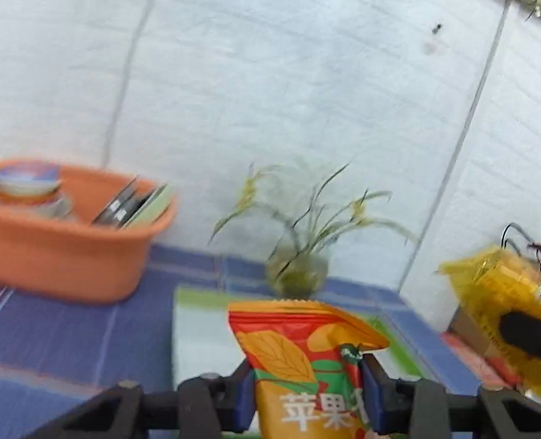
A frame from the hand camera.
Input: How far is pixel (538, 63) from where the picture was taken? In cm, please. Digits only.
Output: 69.8
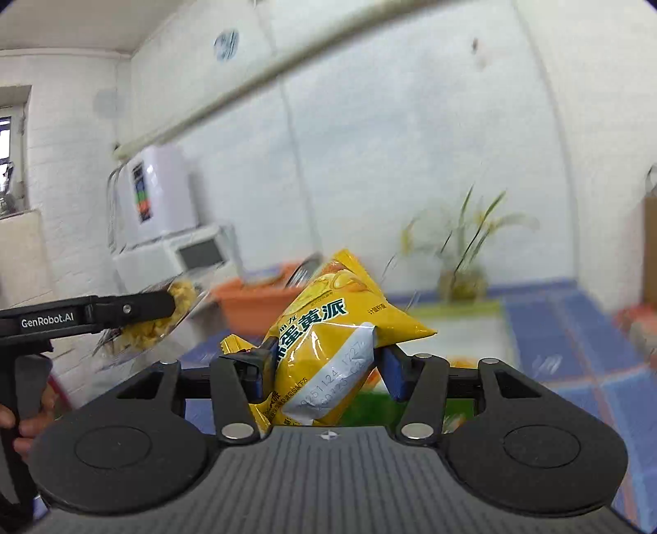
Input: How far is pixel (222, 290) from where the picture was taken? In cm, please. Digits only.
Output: 73.0
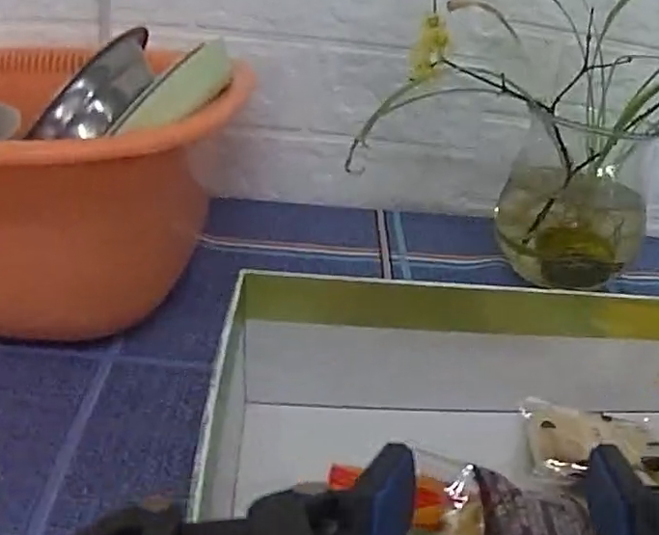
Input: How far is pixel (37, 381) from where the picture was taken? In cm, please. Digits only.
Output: 34.6
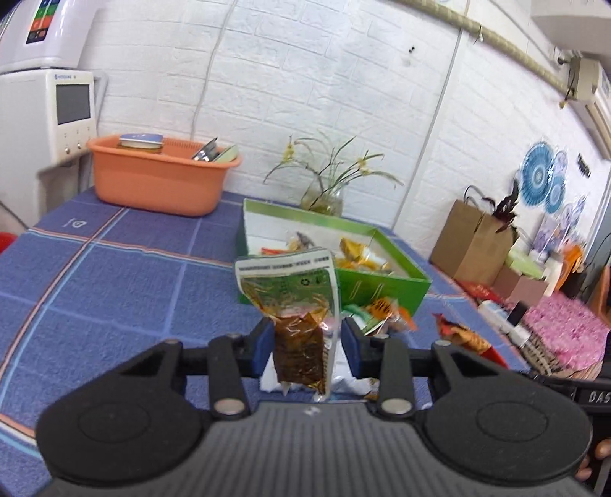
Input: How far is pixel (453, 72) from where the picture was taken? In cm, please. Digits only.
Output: 70.0
